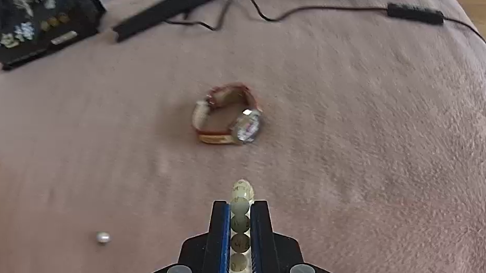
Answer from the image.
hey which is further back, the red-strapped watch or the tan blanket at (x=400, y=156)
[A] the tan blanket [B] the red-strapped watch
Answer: [B] the red-strapped watch
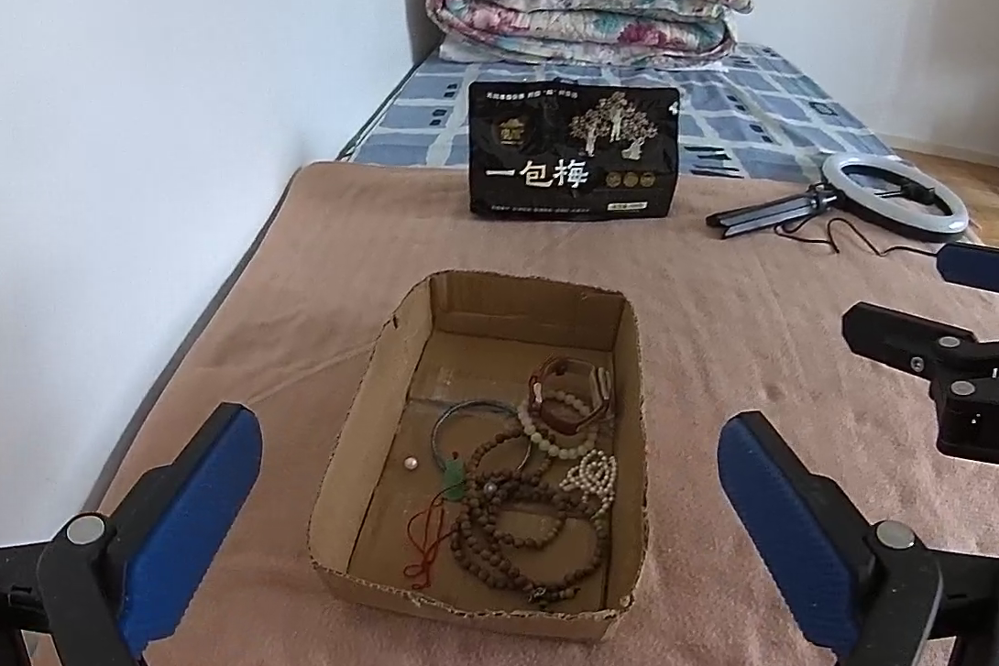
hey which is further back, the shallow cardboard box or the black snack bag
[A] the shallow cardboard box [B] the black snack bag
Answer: [B] the black snack bag
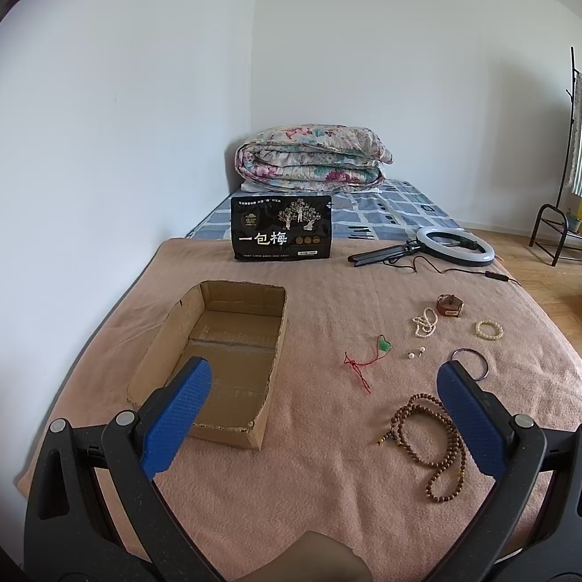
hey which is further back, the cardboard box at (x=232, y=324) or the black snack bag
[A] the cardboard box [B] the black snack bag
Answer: [B] the black snack bag
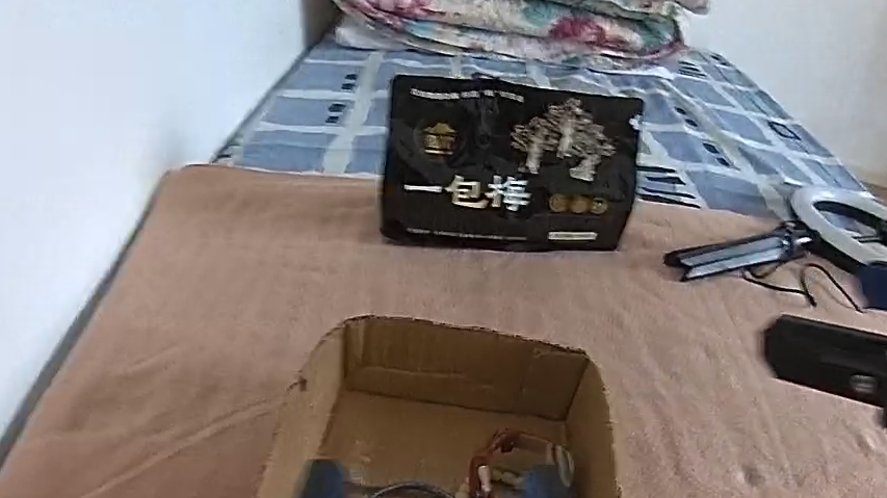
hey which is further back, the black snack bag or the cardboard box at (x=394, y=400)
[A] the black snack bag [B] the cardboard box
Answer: [A] the black snack bag
